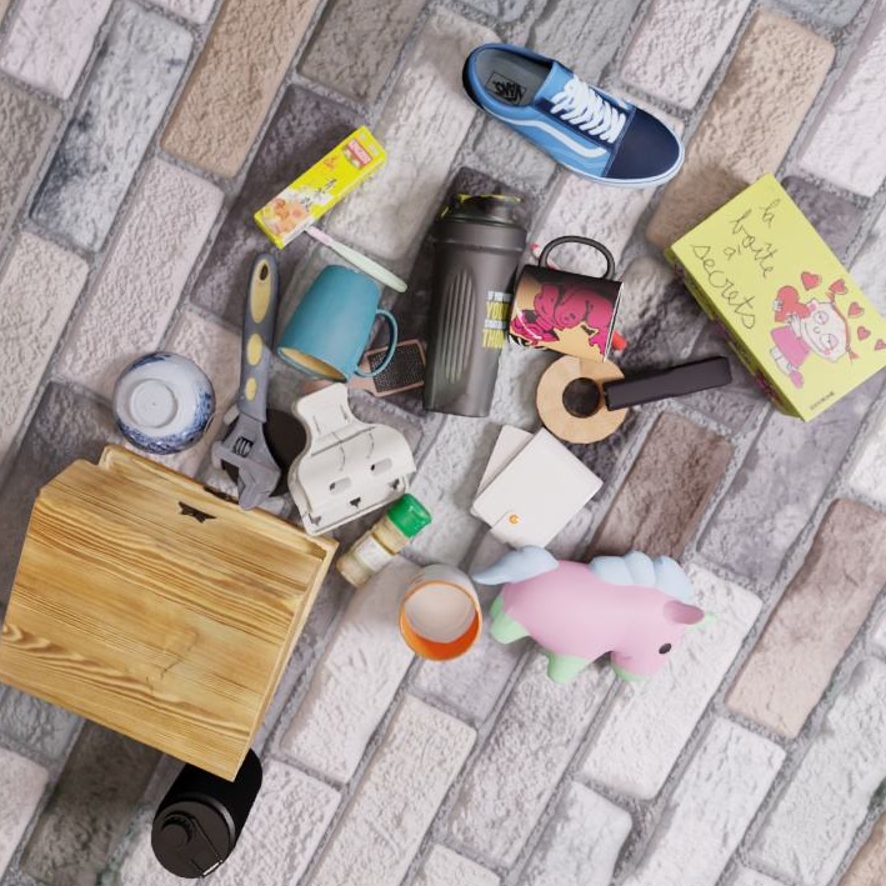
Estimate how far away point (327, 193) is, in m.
1.173
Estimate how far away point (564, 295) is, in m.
1.107
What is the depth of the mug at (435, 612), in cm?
118.3
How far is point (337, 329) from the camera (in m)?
1.141
